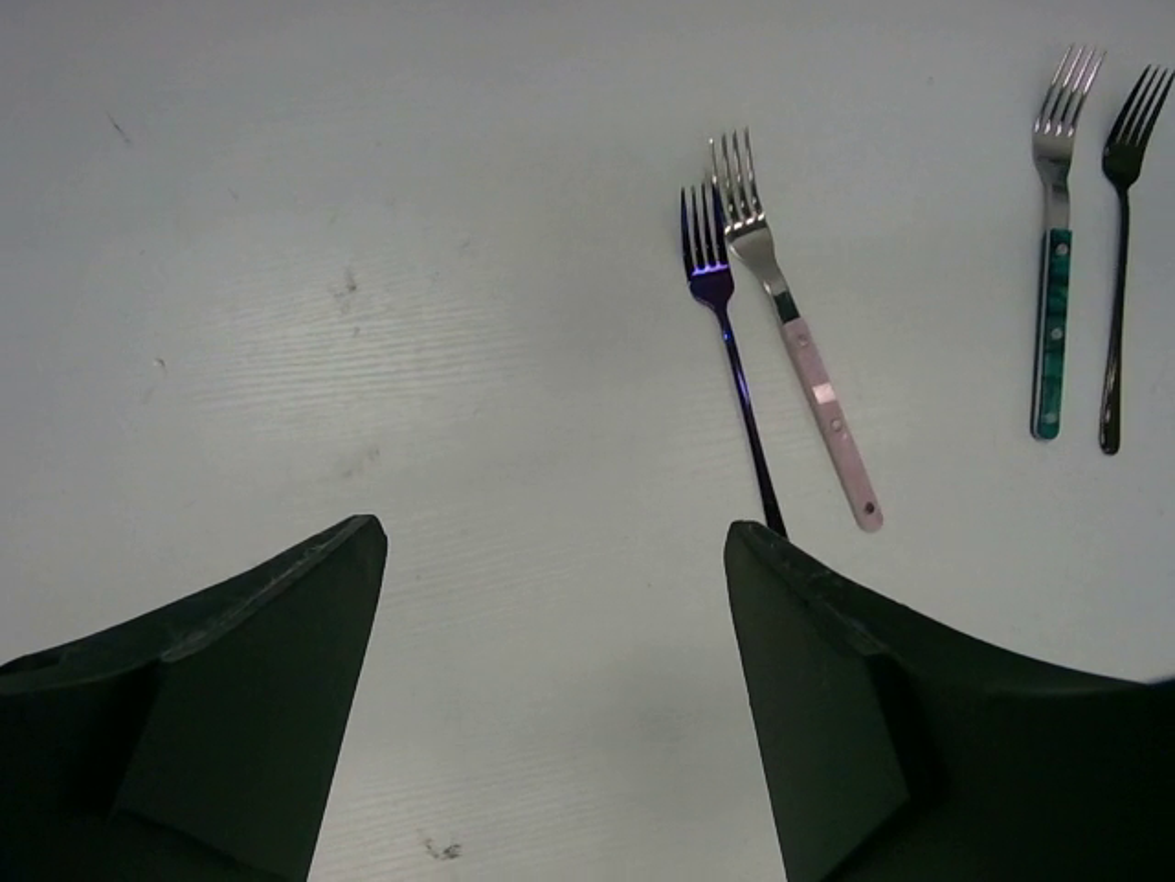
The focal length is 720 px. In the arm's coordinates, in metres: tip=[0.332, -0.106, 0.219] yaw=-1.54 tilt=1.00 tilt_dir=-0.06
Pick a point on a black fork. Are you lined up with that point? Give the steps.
Black fork: pixel (704, 247)
Spot straight below the gripper: (512, 534)
Gap right in the image ~ 0.095 m
Gap up in the image ~ 0.145 m
Image right, in the arm's axes = (cos(yaw), sin(yaw)) = (cos(-1.54), sin(-1.54)) = (0.031, -1.000)
Image up, in the arm's axes = (-sin(yaw), cos(yaw)) = (1.000, 0.031)
Move = gap right * image right + gap up * image up = 0.095 * (0.031, -1.000) + 0.145 * (1.000, 0.031) = (0.148, -0.091) m
New position = tip + move = (0.332, -0.106) + (0.148, -0.091) = (0.480, -0.197) m
Distance to move = sqrt(0.148**2 + (-0.091)**2) = 0.174 m
Lined up (within 0.02 m)? 0.174 >= 0.02, so no
